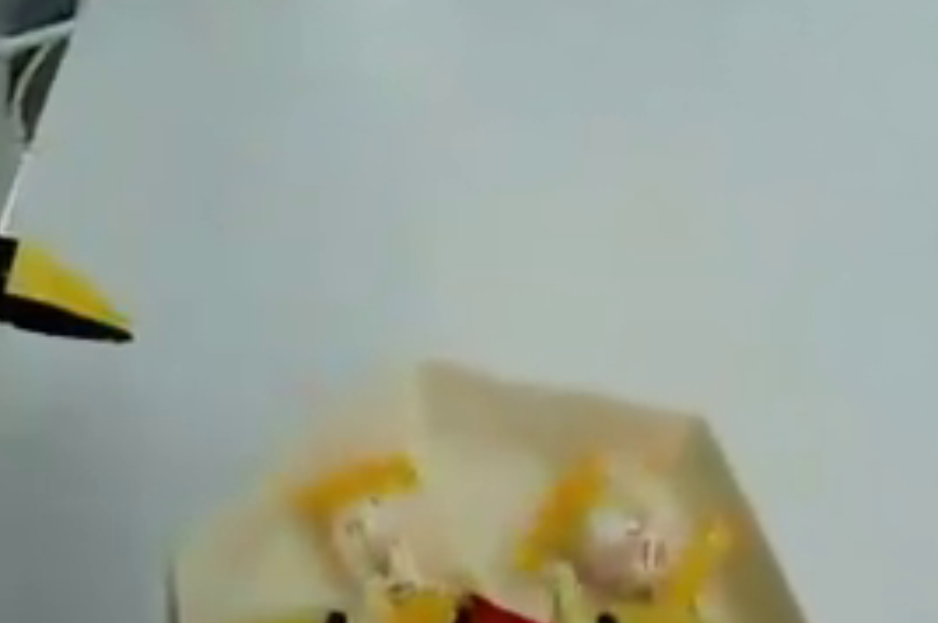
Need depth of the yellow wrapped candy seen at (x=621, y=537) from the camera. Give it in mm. 229 millimeters.
